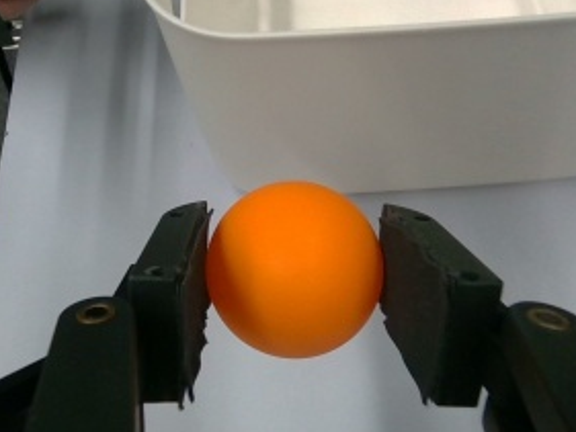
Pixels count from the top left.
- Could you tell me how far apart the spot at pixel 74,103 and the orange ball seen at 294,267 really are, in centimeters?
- Looks like 28.1 cm.
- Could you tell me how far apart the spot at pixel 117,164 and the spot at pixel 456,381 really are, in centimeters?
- Looks like 25.0 cm.
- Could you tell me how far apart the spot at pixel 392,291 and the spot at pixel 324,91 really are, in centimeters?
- Looks like 8.9 cm.
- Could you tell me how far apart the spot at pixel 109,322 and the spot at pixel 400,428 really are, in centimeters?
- Looks like 20.6 cm.
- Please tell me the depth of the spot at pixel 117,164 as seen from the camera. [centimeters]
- 27.7 cm, roughly.
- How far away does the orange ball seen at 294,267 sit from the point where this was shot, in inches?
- Its depth is about 2.7 in.
